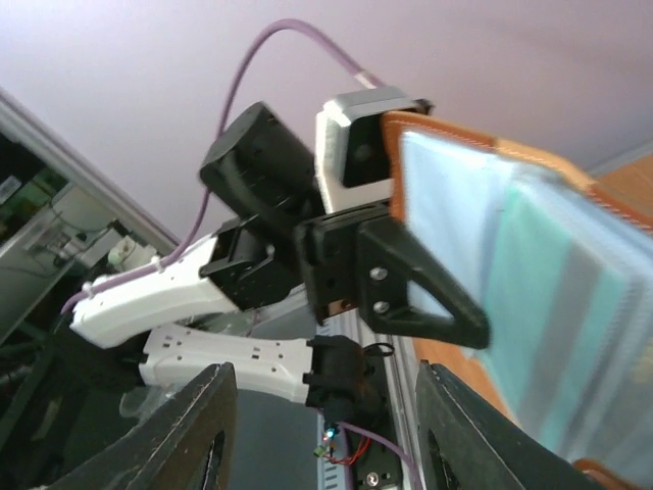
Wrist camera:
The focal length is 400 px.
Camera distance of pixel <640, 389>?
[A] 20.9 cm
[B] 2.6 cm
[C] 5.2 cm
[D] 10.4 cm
D
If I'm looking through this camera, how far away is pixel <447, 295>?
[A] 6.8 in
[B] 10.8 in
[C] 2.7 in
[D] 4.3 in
A
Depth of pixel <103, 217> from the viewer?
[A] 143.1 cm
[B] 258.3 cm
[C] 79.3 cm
C
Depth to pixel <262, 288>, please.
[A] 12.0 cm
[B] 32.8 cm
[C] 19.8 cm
B
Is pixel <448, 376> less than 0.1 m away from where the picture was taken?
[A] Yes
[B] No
A
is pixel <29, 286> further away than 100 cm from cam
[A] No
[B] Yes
A
